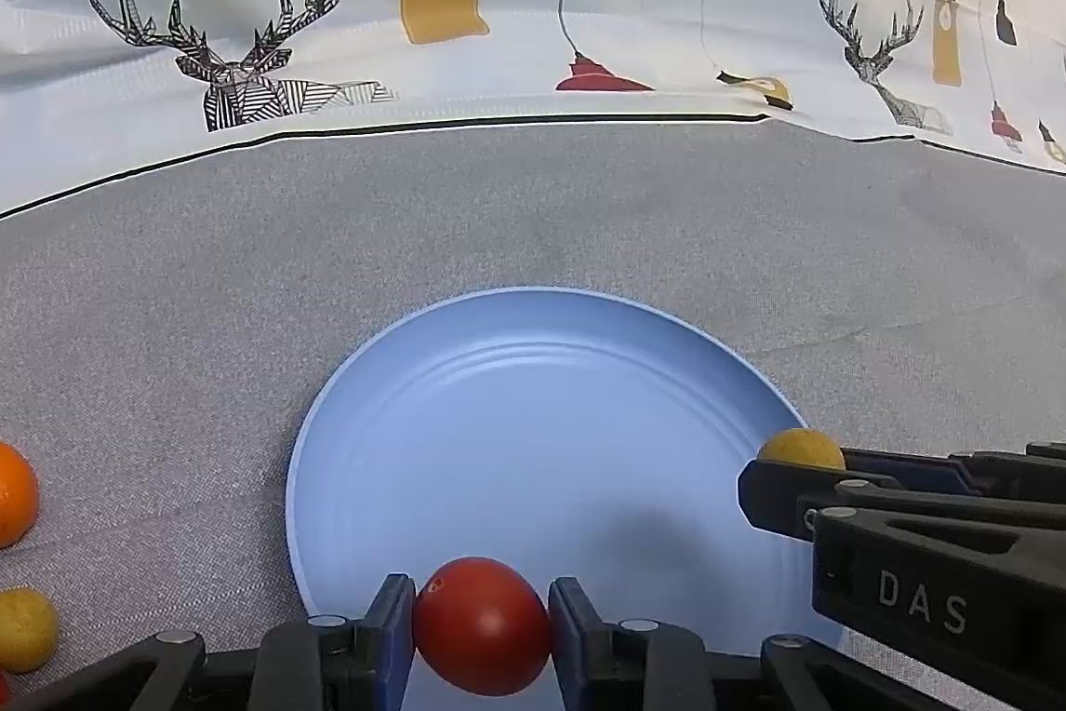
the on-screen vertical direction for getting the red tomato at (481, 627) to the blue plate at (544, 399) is up
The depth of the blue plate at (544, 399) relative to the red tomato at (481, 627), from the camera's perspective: farther.
